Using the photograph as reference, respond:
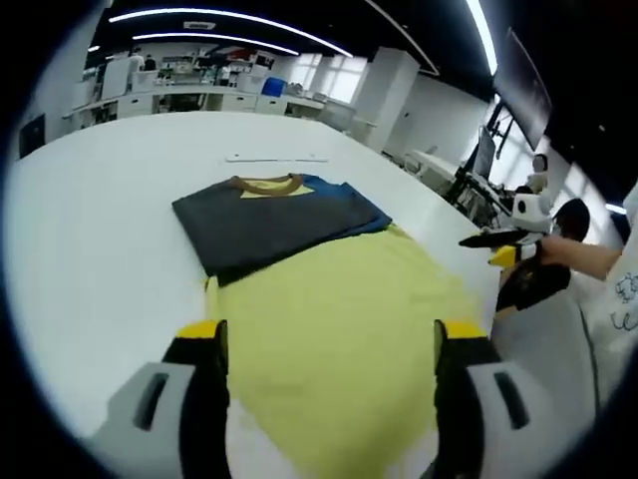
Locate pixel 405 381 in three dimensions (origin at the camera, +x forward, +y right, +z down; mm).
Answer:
(166, 78, 150)

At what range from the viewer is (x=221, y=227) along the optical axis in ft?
0.775

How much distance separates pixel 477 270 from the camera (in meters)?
0.401

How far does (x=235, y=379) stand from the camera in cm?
12.5

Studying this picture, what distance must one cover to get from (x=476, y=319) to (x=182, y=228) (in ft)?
1.520

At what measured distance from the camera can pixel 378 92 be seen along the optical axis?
359.1 cm

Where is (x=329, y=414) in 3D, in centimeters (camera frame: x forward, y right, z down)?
(12.6, 0.1, 14.7)

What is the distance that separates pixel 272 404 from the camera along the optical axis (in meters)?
0.120

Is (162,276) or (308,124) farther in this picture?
(308,124)

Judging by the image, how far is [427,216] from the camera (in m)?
0.531

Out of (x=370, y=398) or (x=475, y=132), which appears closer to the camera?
(x=370, y=398)

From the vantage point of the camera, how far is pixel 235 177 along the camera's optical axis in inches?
13.15

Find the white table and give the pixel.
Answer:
(90, 230)

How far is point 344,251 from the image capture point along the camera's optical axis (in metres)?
0.292

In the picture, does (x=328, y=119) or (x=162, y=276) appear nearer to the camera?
(x=162, y=276)

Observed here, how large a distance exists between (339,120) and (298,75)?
16.378 feet

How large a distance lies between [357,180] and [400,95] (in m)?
4.489

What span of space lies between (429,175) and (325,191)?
7.413ft
